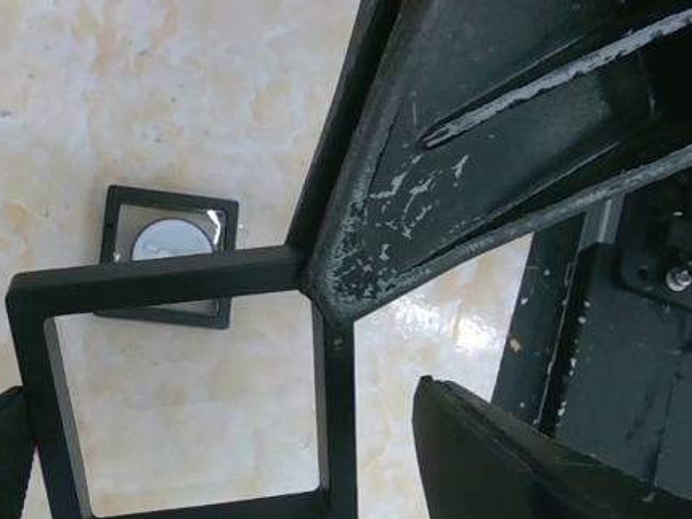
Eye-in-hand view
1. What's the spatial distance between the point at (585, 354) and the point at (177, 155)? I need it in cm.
26 cm
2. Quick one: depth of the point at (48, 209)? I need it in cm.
35 cm
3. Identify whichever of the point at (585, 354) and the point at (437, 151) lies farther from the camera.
The point at (585, 354)
